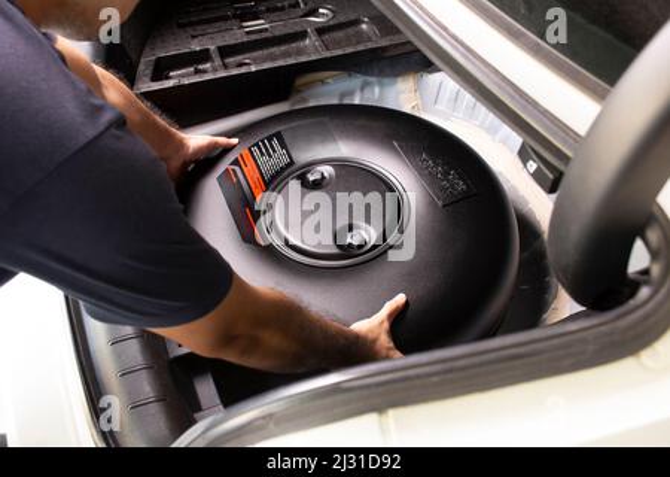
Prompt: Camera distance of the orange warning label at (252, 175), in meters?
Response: The orange warning label at (252, 175) sits about 1.56 m away.

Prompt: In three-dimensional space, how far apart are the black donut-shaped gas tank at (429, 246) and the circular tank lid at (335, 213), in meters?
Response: Approximately 0.17 m.

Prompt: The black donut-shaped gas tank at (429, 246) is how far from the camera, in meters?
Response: 1.46 m from the camera.

